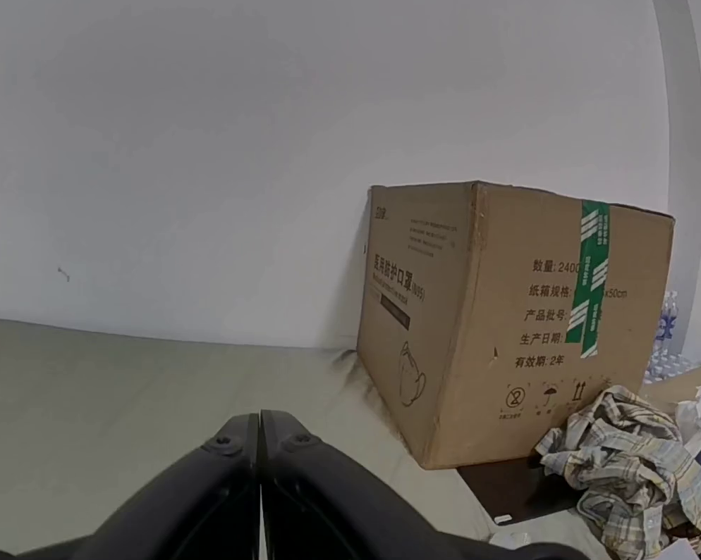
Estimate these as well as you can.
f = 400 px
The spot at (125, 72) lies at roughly 92.9 centimetres from the camera.
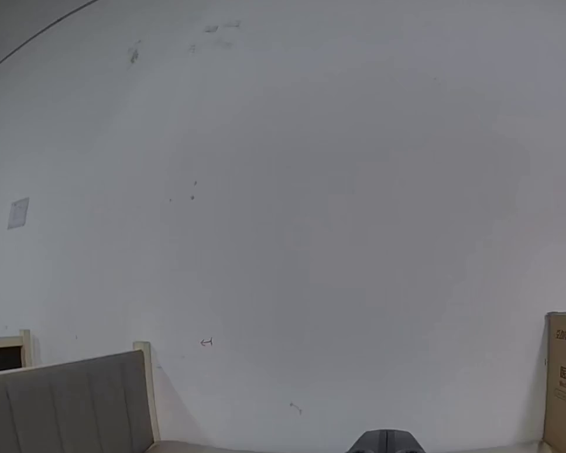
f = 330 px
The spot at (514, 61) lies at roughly 113.2 centimetres from the camera.
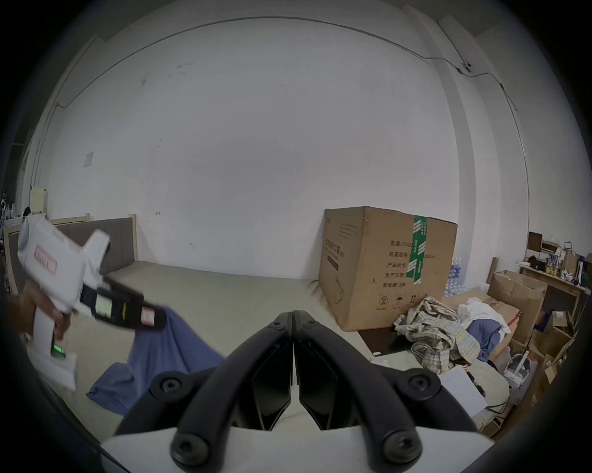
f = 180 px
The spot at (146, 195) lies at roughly 105.3 centimetres from the camera.
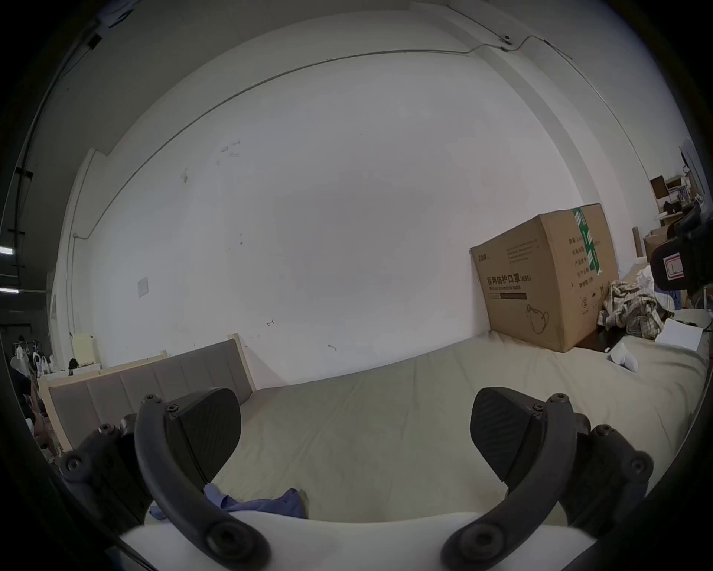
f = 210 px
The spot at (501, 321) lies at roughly 94.9 centimetres from the camera.
